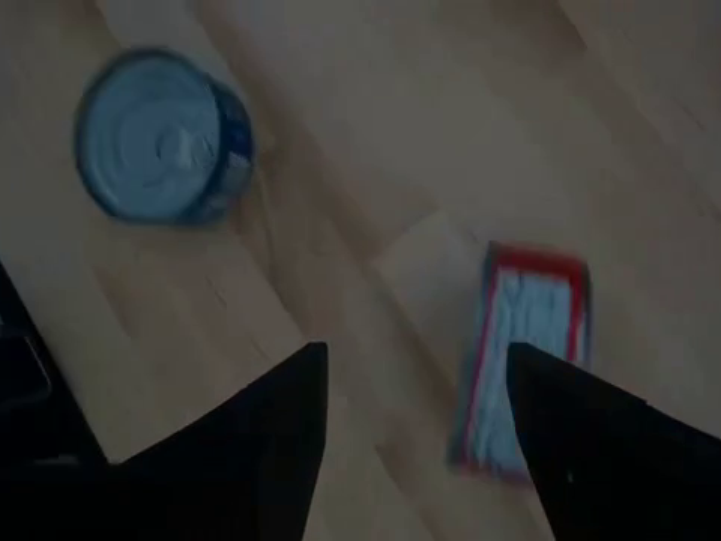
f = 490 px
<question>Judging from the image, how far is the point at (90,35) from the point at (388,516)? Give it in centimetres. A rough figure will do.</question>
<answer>About 31 cm.</answer>
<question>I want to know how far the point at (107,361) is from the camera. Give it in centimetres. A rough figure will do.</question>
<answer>About 29 cm.</answer>
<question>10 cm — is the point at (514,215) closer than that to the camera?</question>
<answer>No.</answer>
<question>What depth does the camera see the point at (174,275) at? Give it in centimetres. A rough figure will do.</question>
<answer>About 27 cm.</answer>
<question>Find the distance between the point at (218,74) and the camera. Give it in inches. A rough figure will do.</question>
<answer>About 10 in.</answer>
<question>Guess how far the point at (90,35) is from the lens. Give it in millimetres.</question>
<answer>About 286 mm.</answer>
